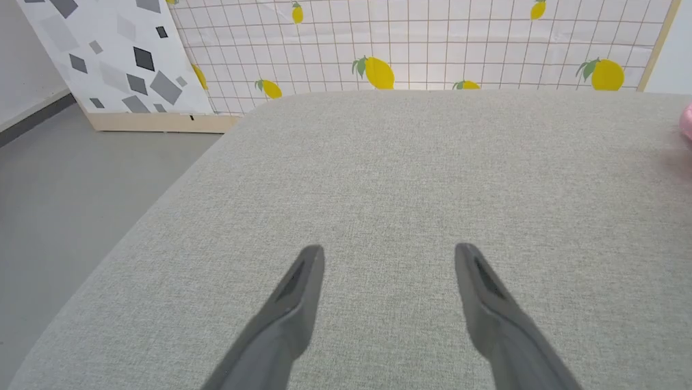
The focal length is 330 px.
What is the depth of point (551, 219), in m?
0.243
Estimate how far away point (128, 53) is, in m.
1.010
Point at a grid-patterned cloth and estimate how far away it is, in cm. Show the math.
Location: (454, 40)
Edge pixels: (189, 55), (650, 55)
Apparent span = 650 - 189 = 461 px
Actual span ≈ 123.6 cm
Depth = focal length · actual span / apparent span = 330 · 123.6 / 461 = 88.5 cm
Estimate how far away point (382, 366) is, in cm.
18.7
